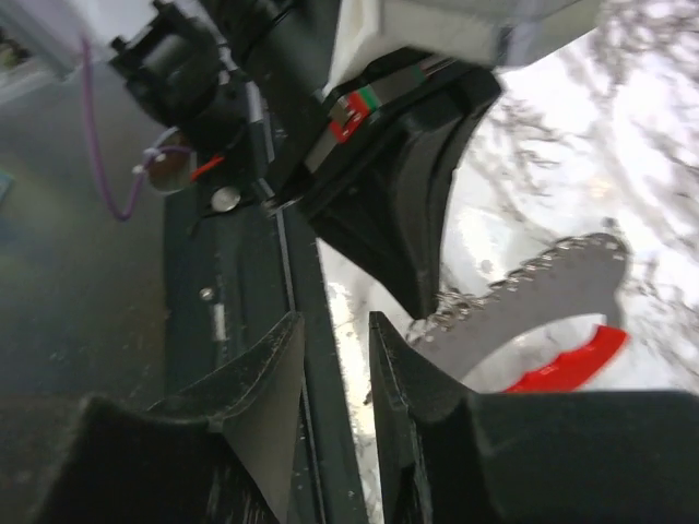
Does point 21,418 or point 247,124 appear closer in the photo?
point 21,418

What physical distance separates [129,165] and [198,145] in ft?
0.39

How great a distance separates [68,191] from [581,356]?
58.0cm

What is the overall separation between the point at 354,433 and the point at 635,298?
22.5 centimetres

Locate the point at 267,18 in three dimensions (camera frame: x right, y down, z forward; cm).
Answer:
(-3.1, -9.0, 15.6)

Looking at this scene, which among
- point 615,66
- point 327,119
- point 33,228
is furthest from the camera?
point 33,228

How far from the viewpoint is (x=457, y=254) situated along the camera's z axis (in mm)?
352

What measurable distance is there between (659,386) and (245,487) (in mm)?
305

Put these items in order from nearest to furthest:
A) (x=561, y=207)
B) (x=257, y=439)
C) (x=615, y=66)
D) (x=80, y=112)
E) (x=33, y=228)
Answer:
(x=257, y=439) < (x=561, y=207) < (x=615, y=66) < (x=33, y=228) < (x=80, y=112)

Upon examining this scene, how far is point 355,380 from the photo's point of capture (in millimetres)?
335

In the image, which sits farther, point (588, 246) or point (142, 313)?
point (142, 313)

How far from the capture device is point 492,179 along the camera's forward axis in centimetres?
37.1

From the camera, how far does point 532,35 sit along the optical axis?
0.09 m

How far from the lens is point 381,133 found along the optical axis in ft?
0.46

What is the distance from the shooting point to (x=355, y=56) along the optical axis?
4.73 inches

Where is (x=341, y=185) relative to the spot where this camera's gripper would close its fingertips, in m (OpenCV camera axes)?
(0.002, -0.051, 0.024)

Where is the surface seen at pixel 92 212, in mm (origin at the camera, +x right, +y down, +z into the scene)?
(-306, -61, 500)

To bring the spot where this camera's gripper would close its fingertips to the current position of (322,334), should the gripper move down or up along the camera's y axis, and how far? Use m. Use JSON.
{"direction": "down", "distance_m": 0.039}

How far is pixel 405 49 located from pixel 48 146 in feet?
2.07

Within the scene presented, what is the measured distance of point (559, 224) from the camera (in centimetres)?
33.8

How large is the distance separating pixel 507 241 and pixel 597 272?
0.408 ft

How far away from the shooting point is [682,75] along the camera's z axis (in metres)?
0.36

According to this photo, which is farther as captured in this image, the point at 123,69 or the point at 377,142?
the point at 123,69

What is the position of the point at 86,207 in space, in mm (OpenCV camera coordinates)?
(-316, -67, 506)

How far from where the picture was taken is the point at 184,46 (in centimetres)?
35.6

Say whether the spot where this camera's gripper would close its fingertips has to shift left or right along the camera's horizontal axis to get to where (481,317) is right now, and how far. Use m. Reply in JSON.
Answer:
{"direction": "right", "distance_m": 0.072}

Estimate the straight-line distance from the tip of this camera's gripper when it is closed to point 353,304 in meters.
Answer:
0.21
